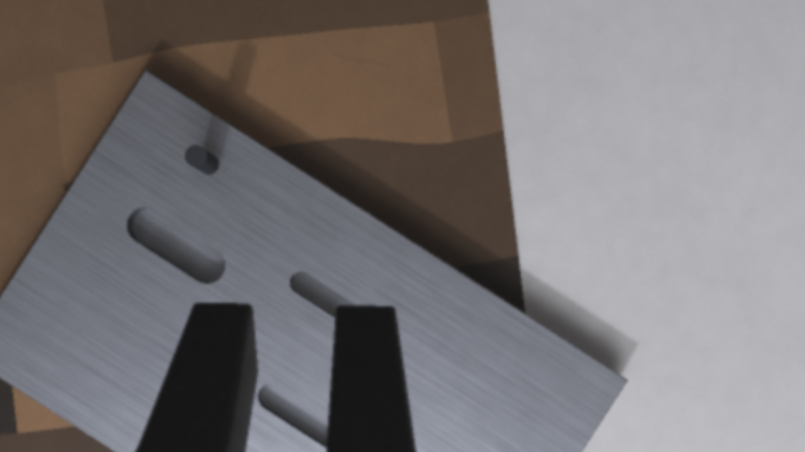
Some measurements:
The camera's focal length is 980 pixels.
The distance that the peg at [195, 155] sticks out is 22 mm.
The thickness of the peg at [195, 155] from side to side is 7 mm.
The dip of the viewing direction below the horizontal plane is 87 deg.
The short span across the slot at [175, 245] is 12 mm.
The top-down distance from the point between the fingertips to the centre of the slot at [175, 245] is 59 mm.
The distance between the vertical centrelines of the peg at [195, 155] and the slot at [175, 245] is 28 mm.
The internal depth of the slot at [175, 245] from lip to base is 7 mm.
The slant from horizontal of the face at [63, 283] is 0 deg.
